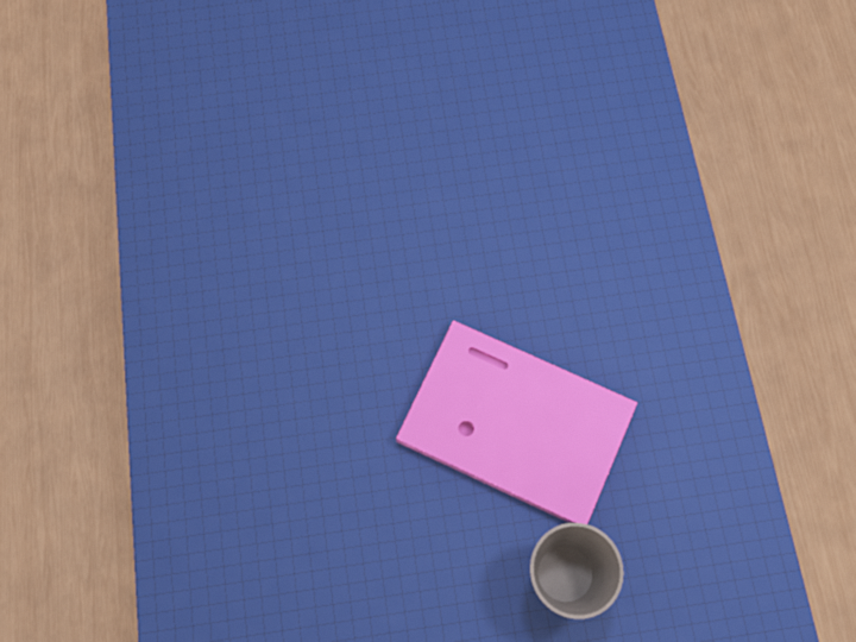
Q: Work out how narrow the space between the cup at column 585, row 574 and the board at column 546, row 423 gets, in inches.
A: roughly 0.6 inches
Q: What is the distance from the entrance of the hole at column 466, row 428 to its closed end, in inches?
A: roughly 0.5 inches
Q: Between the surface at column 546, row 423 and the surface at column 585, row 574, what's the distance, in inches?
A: roughly 6.1 inches
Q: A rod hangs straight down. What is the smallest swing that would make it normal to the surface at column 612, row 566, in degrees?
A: roughly 80 deg
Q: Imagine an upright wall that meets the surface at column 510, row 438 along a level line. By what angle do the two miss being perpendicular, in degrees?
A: roughly 0 deg
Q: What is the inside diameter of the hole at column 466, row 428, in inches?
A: roughly 0.7 inches
